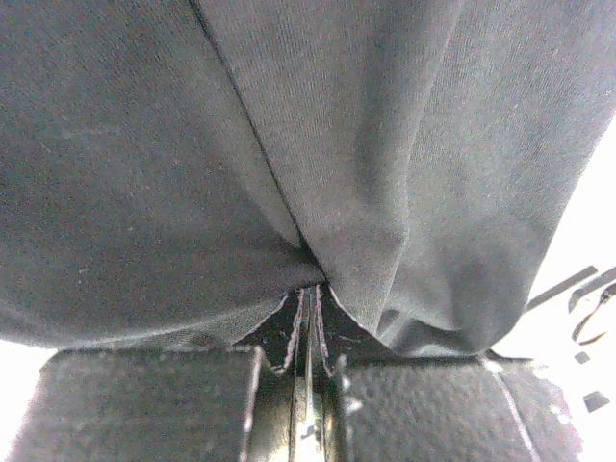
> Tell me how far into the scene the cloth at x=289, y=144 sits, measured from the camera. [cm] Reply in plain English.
The distance between the lens and the cloth at x=289, y=144 is 9.6 centimeters.
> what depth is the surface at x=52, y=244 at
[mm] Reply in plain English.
The surface at x=52, y=244 has a depth from the camera of 93 millimeters.
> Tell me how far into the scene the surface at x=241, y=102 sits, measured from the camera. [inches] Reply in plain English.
Measured from the camera, the surface at x=241, y=102 is 3.4 inches away.
